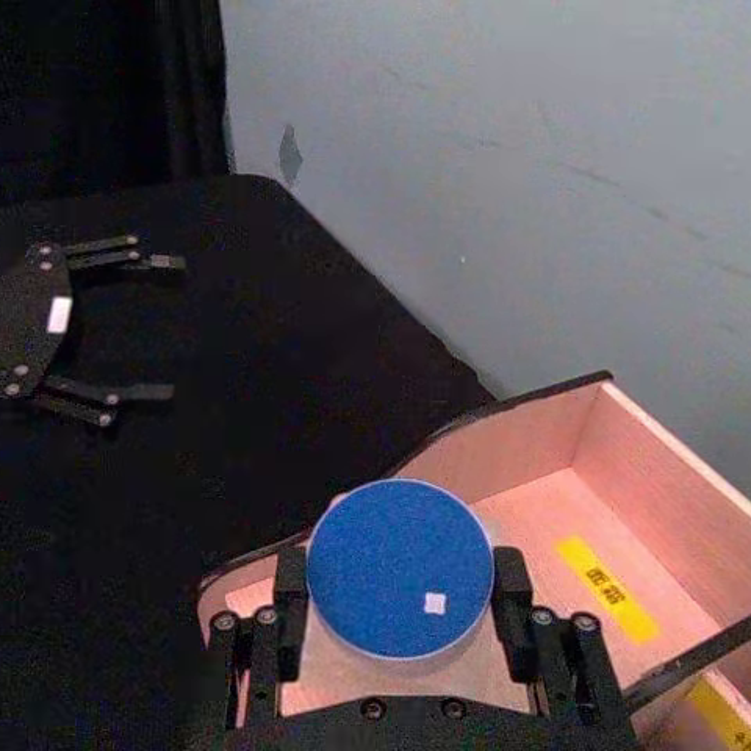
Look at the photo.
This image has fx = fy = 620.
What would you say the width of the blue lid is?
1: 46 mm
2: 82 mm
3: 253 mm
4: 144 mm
1

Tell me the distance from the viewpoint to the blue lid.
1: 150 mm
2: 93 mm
1

